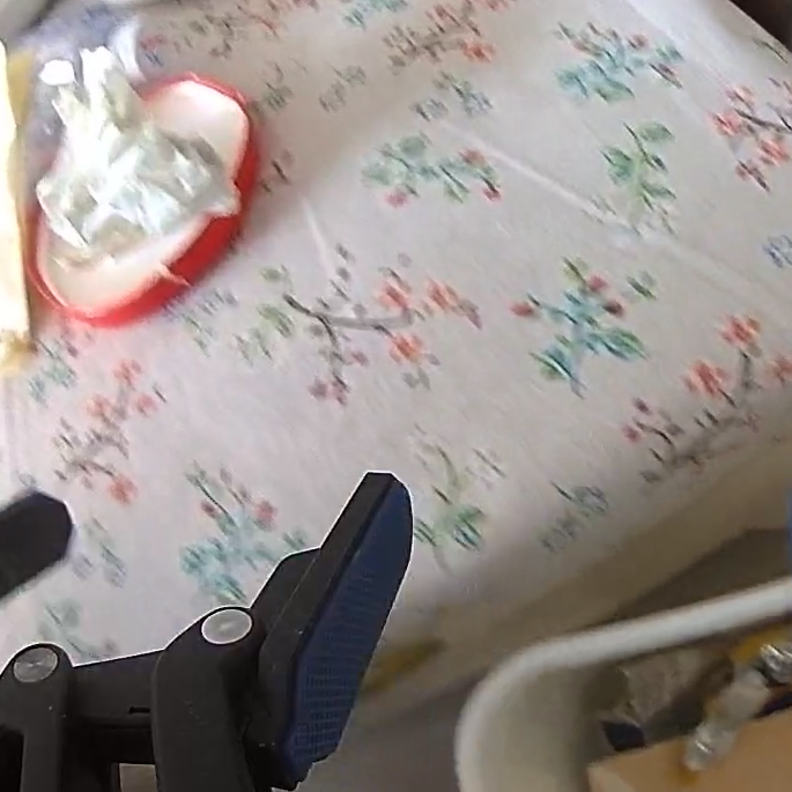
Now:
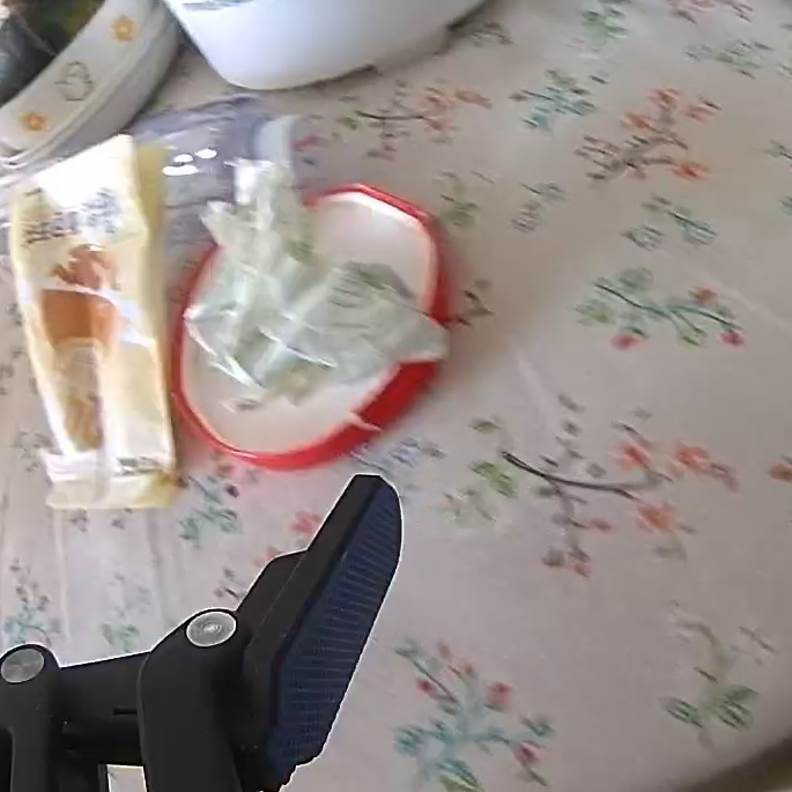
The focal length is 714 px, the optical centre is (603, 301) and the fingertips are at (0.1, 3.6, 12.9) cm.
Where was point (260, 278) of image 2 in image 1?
[91, 147]
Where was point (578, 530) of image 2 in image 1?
[341, 362]
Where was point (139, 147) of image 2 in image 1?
[11, 52]
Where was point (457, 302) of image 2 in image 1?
[263, 171]
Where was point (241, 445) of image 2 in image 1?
[76, 305]
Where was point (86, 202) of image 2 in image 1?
out of view
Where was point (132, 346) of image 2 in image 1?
out of view
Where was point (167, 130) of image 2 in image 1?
[43, 42]
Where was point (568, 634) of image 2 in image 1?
[324, 456]
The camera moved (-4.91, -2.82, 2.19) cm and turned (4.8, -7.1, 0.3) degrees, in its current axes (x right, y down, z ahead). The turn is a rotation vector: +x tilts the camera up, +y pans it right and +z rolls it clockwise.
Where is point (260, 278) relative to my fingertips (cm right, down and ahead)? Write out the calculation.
Same point in image 1: (91, 147)
Lens distortion: too large to triangulate
Estimated depth ≈ 20.2 cm
Right of the camera ≈ -10.6 cm
Down from the camera ≈ -0.7 cm
Offset = (right, down, depth) − fingertips = (-10.6, -0.7, 20.2) − (0.1, 3.6, 12.9) = (-10.7, -4.3, 7.3) cm
Between the fingers? no
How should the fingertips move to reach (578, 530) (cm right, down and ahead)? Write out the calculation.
Same point in image 1: (341, 362)
Lens distortion: too large to triangulate
Estimated depth ≈ 20.0 cm
Right of the camera ≈ -0.7 cm
Down from the camera ≈ 6.7 cm
Offset = (right, down, depth) − fingertips = (-0.7, 6.7, 20.0) − (0.1, 3.6, 12.9) = (-0.8, 3.1, 7.1) cm
Between the fingers? no
